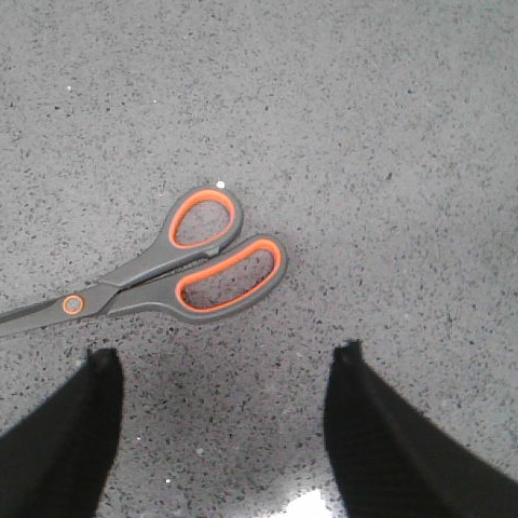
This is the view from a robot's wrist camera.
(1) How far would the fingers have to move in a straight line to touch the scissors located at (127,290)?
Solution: roughly 18.5 centimetres
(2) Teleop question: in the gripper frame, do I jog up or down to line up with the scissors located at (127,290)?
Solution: down
